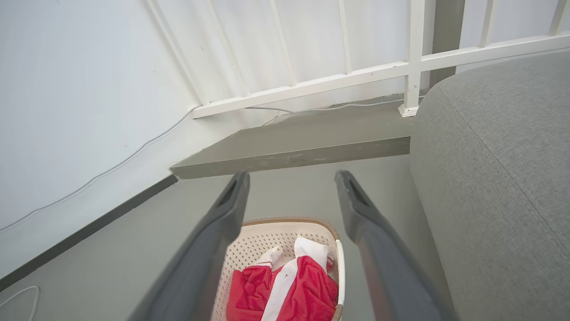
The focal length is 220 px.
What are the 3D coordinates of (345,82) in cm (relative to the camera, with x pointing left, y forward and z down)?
(-20.3, 73.8, -25.9)

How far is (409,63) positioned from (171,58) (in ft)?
2.725

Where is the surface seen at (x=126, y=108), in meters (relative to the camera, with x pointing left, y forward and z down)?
(0.588, 0.795, -0.186)

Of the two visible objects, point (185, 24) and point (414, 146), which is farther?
point (185, 24)

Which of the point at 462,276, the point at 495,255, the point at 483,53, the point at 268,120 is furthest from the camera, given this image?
the point at 268,120

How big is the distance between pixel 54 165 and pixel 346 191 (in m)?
1.064

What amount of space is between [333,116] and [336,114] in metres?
0.019

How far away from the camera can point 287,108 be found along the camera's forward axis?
1062mm

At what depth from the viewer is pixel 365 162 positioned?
2.446ft

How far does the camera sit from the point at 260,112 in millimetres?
1079

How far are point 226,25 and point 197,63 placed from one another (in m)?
0.204

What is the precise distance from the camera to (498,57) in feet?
2.011

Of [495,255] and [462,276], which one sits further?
[462,276]

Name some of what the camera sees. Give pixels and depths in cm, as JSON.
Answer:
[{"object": "basket", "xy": [276, 233], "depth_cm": 50.3}]

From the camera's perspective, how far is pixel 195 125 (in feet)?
3.133

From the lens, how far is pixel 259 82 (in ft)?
3.367

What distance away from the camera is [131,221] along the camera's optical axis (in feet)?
2.833

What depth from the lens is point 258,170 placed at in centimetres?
88.0
